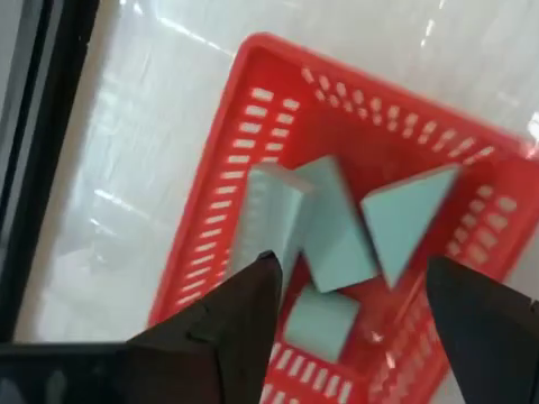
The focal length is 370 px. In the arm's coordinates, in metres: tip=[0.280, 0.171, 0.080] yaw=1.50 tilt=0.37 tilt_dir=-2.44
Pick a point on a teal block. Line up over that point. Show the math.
Teal block: pixel (400, 207)
Going straight down, the gripper lands at: (376, 240)
Error right in the picture ~ 0.010 m
Error up in the picture ~ 0.015 m
Picture right, in the arm's axes = (cos(yaw), sin(yaw)) = (cos(1.50), sin(1.50)) = (0.071, 0.997)
Picture up, in the arm's axes = (-sin(yaw), cos(yaw)) = (-0.997, 0.071)
Move = error right * picture right + error up * picture up = 0.010 * (0.071, 0.997) + 0.015 * (-0.997, 0.071) = (-0.014, 0.011) m
New position = tip + move = (0.280, 0.171) + (-0.014, 0.011) = (0.266, 0.182) m
Length of the move = sqrt((-0.014)**2 + 0.011**2) = 0.018 m
Lined up before moving (within 0.02 m)? 0.018 < 0.02, so yes
